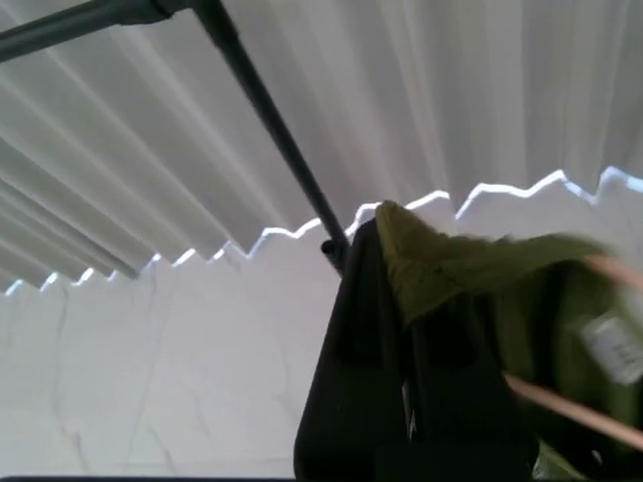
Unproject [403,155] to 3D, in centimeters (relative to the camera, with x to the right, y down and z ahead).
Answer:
(25.5, -25.9, 130.7)

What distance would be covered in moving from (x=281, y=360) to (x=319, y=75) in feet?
2.852

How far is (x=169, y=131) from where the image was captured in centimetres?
127.1

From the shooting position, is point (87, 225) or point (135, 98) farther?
point (87, 225)

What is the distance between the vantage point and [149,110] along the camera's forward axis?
1.207 m

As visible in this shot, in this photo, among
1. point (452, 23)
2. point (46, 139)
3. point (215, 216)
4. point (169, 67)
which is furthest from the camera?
point (215, 216)

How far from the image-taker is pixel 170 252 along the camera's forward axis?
1.762m

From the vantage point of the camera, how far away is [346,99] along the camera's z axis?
115.0 cm

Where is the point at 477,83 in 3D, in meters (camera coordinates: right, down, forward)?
(0.405, -0.406, 1.087)

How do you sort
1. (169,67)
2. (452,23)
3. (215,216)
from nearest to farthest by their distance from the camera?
(452,23)
(169,67)
(215,216)

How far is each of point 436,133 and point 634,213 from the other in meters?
0.649

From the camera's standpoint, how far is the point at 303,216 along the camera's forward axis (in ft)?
5.215

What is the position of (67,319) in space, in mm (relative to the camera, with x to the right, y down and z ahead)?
(-1049, 327, 1861)

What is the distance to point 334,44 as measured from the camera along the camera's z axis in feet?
3.349

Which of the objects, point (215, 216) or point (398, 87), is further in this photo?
point (215, 216)

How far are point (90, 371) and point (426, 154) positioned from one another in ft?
4.768

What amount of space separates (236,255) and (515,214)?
102.4 cm

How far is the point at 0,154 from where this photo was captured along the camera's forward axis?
135.7 centimetres

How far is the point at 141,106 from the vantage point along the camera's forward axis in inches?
47.16

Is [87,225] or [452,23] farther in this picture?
[87,225]

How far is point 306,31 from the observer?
3.275ft

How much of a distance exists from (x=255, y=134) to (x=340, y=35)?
1.274 feet

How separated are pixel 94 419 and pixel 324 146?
1233 mm
